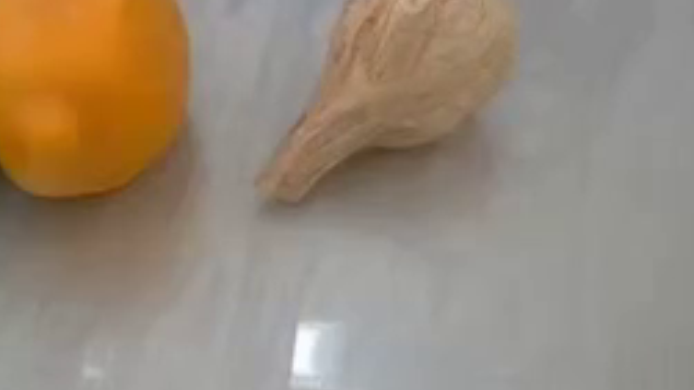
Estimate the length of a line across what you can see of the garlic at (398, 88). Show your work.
Physical size ≈ 3.6 cm
Edges: (329, 54), (463, 121)
Apparent size = sqrt((463 - 329)^2 + (121 - 54)^2) = 150 px
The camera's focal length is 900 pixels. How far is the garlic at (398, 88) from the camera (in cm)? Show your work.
Distance = focal length * physical size / apparent size = 900 * 3.6 / 150 = 21.6 cm
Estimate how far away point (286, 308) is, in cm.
20.5
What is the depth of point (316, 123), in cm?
21.2
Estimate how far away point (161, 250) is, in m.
0.217
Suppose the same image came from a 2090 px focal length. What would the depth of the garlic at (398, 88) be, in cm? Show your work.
Distance = focal length * physical size / apparent size = 2090 * 3.6 / 150 = 50.2 cm
